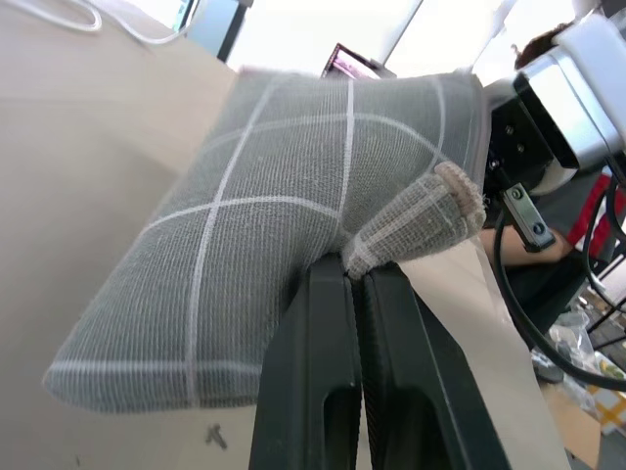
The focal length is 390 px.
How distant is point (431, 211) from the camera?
7.7 cm

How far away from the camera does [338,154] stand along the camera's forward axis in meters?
0.110

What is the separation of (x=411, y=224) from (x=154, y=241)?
0.195 feet

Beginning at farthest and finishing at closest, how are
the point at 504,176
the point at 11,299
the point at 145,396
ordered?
the point at 504,176 > the point at 11,299 > the point at 145,396

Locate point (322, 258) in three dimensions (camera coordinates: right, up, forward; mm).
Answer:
(2, -5, 87)

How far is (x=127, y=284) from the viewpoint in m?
0.083

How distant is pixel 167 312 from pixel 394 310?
4.5 cm

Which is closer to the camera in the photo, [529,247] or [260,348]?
[260,348]

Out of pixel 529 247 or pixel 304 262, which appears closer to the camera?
pixel 304 262

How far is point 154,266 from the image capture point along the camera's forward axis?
0.085 meters

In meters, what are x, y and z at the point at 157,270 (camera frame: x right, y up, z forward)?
(-0.034, -0.007, 0.084)

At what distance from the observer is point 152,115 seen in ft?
1.025

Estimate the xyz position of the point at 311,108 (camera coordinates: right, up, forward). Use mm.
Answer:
(-1, 44, 131)

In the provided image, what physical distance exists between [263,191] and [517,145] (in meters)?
0.136

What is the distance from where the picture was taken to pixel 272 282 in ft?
0.282

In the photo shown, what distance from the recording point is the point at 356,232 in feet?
0.316

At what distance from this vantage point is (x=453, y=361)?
0.202ft

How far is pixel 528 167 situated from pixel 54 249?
209 mm

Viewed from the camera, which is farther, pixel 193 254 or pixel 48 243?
pixel 48 243

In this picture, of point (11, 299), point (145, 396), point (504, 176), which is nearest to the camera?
point (145, 396)

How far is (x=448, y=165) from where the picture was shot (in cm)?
7.9
